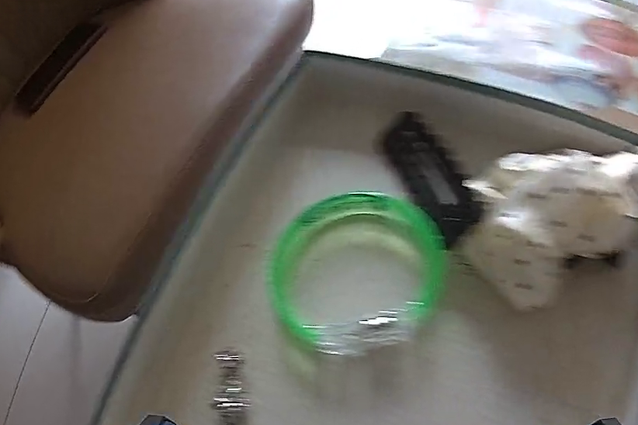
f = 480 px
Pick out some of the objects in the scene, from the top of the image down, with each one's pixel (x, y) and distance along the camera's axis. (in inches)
1. black plastic hair clip: [432, 179], 8.9 in
2. green bracelet: [402, 217], 8.8 in

